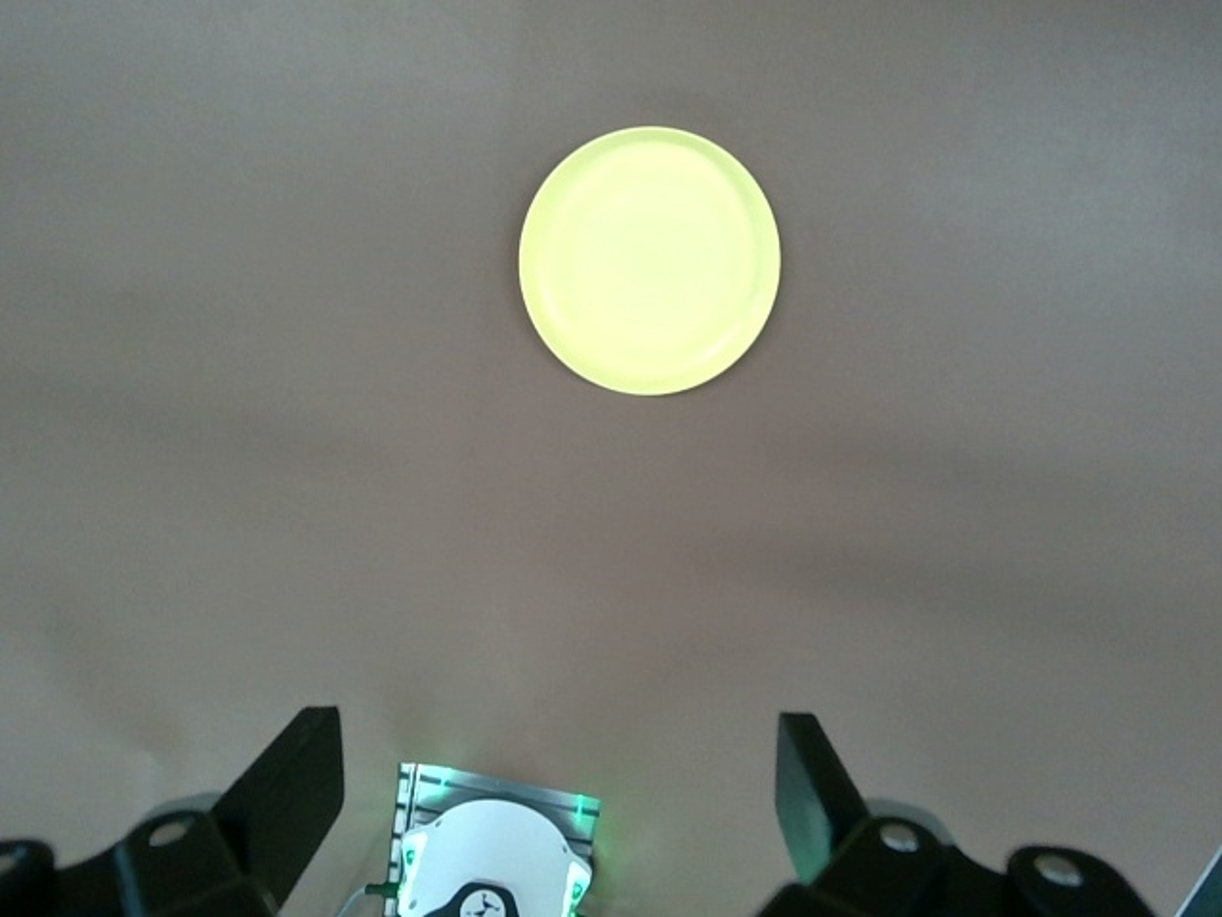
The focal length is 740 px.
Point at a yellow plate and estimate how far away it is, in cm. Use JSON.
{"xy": [650, 262], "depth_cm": 53.6}
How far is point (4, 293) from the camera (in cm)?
56.7
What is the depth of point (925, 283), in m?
0.533
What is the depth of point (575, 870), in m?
0.709
